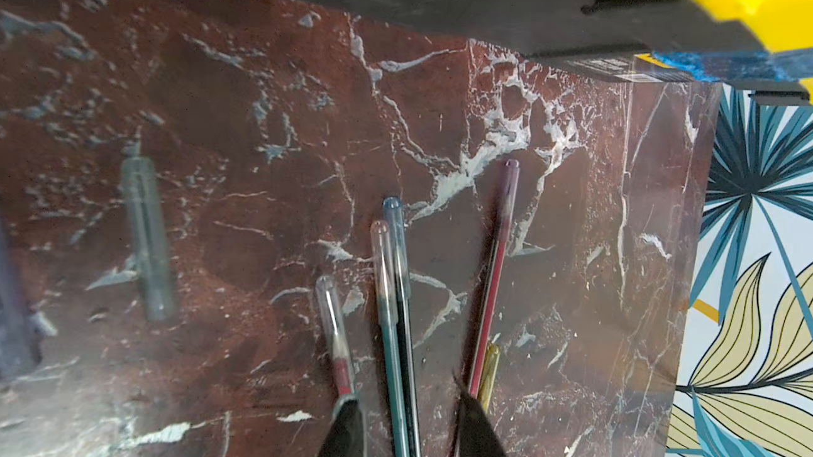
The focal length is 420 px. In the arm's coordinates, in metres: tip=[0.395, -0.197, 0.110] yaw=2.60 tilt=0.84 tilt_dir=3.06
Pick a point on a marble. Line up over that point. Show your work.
Marble: at (14, 50)
Spot straight below the gripper: (240, 297)
Gap right in the picture ≈ -0.055 m
Gap up in the picture ≈ 0.079 m
Picture right, in the arm's axes = (cos(yaw), sin(yaw)) = (cos(2.60), sin(2.60)) = (-0.857, 0.516)
Picture up, in the arm's axes = (-sin(yaw), cos(yaw)) = (-0.516, -0.857)
Move = gap right × picture right + gap up × picture up = -0.055 × (-0.857, 0.516) + 0.079 × (-0.516, -0.857) = (0.006, -0.096) m
Goal = tip + move = (0.395, -0.197) + (0.006, -0.096) = (0.401, -0.293) m
Distance to move = √(0.006² + (-0.096)²) = 0.096 m
Already lined up (within 0.02 m)? 0.096 ≥ 0.02, so no
